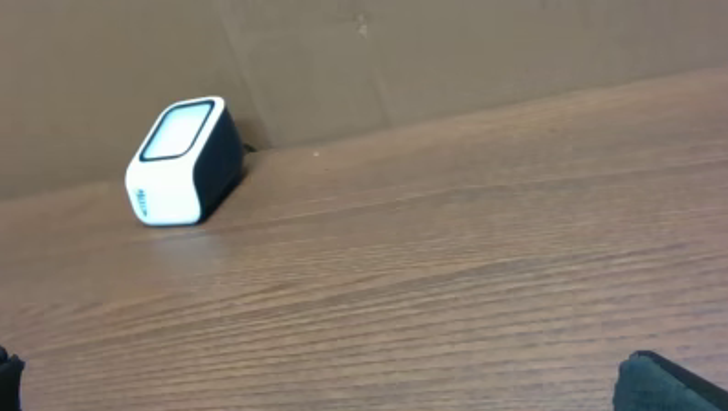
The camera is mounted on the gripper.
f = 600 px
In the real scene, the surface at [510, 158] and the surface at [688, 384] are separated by forty-five centimetres, point to point.
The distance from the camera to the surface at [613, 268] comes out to thirty-seven centimetres.
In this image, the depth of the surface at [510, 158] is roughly fifty-two centimetres.
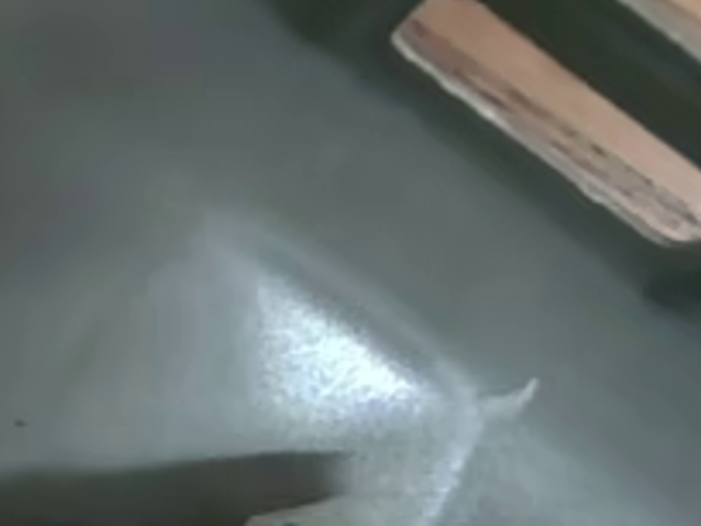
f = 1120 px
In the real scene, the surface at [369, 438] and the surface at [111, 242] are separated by three centimetres, point to point.
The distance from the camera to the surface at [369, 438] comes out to eleven centimetres.
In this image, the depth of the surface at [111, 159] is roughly eleven centimetres.
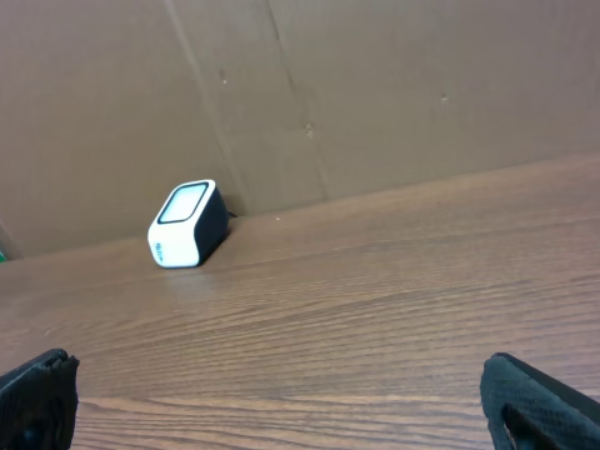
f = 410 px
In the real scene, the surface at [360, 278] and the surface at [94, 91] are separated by fifty-five centimetres, point to point.
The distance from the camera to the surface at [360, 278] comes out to forty-four centimetres.
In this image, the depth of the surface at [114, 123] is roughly sixty-nine centimetres.
